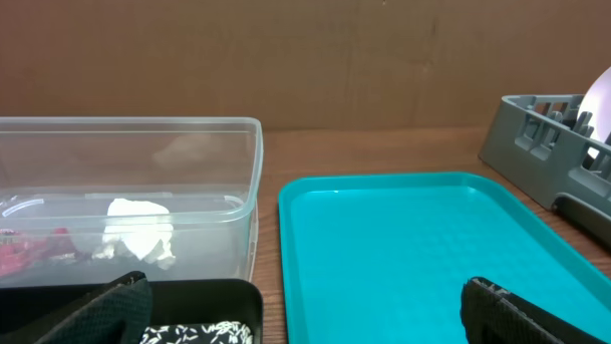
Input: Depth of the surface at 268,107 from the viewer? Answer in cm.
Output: 59.0 centimeters.
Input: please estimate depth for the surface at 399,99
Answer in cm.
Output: 61.3 centimeters.
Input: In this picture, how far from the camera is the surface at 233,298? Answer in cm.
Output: 24.7 centimeters.
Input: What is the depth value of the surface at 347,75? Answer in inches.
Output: 22.7 inches.
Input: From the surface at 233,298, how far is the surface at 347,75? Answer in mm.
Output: 443 millimeters.
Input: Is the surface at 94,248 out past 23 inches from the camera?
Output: No.
